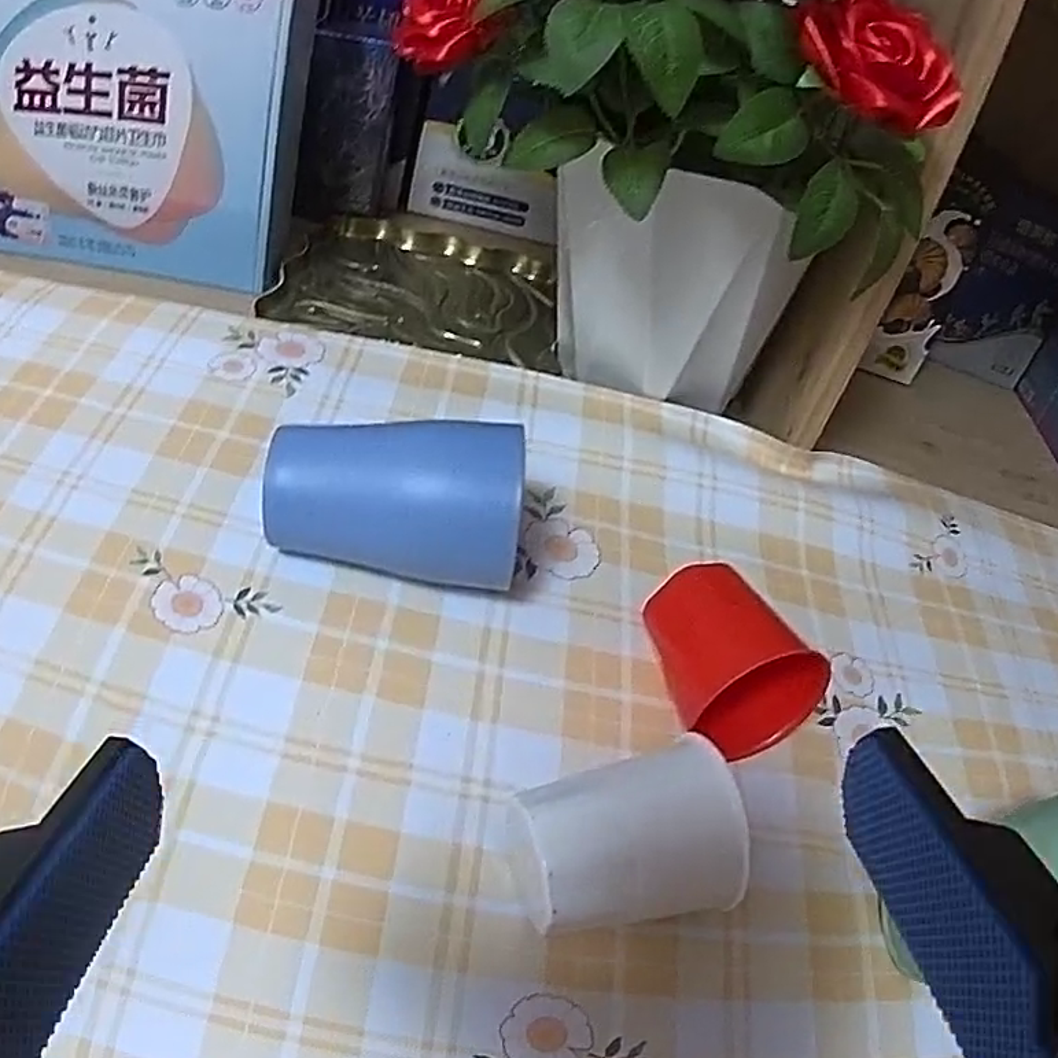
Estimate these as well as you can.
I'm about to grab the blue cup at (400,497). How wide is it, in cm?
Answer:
around 6.2 cm
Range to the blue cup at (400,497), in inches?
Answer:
around 13.1 in
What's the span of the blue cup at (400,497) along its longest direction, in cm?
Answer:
around 10.5 cm
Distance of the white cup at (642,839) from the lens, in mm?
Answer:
around 245 mm
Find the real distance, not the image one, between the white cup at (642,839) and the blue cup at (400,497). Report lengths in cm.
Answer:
around 16.0 cm
